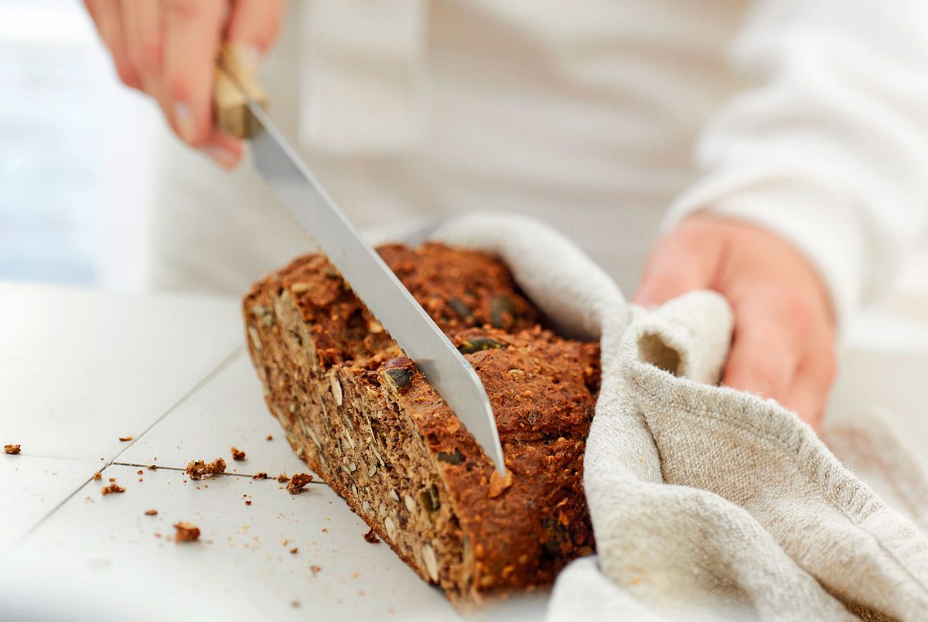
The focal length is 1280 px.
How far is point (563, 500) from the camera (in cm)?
50.2
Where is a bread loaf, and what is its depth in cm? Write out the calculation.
Pixel: (419, 431)
Edges: (278, 272), (586, 553)
Span in pixels = √((586 − 278)² + (553 − 272)²) = 417 px
True span ≈ 17.5 cm
Depth = focal length × true span / span in pixels = 1280 × 17.5 / 417 = 53.7 cm
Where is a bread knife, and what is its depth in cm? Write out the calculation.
Pixel: (351, 254)
Edges: (217, 60), (503, 473)
Span in pixels = √((503 − 217)² + (473 − 60)²) = 502 px
True span ≈ 22.6 cm
Depth = focal length × true span / span in pixels = 1280 × 22.6 / 502 = 57.6 cm
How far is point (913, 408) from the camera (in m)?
0.75
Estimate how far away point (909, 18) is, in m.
0.75
